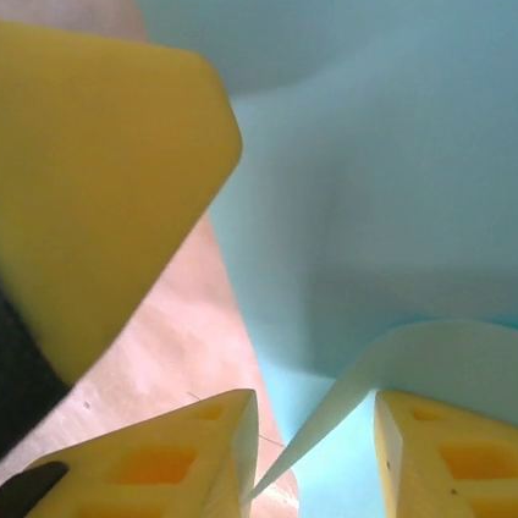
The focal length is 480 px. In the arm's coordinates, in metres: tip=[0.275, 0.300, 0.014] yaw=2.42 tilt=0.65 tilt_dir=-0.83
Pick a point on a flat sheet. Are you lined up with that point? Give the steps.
Flat sheet: at (475, 115)
Spot straight below the gripper: (340, 391)
Offset right in the picture ≈ 0.021 m
Offset up in the picture ≈ 0.058 m
Picture right, in the arm's axes = (cos(yaw), sin(yaw)) = (cos(2.42), sin(2.42)) = (-0.751, 0.661)
Picture up, in the arm's axes = (-sin(yaw), cos(yaw)) = (-0.661, -0.751)
Move = offset right × picture right + offset up × picture up = 0.021 × (-0.751, 0.661) + 0.058 × (-0.661, -0.751) = (-0.054, -0.030) m
Target = tip + move = (0.275, 0.300) + (-0.054, -0.030) = (0.221, 0.270) m
Distance to move = √((-0.054)² + (-0.030)²) = 0.062 m
Lined up (within 0.02 m)? 0.062 ≥ 0.02, so no
